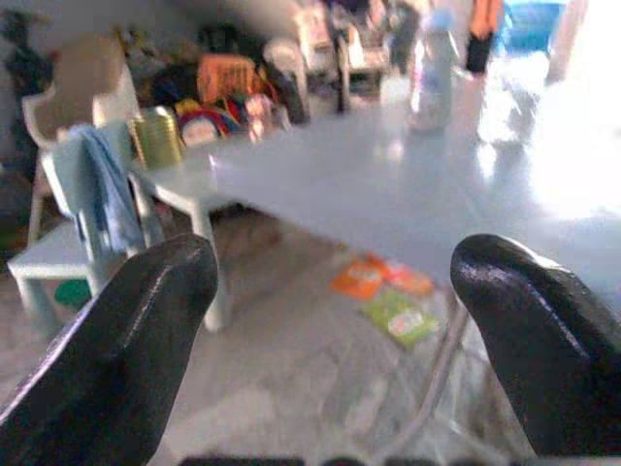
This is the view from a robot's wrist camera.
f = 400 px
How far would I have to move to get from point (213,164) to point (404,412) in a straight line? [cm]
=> 80.3 cm
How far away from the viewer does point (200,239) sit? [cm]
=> 9.8 cm
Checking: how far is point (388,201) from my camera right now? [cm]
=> 32.8 cm
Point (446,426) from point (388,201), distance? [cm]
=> 80.3 cm
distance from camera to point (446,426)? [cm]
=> 92.0 cm
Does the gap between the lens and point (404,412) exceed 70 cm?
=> yep
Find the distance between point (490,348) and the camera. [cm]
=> 9.1 cm
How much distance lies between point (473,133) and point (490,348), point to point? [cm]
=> 47.6 cm
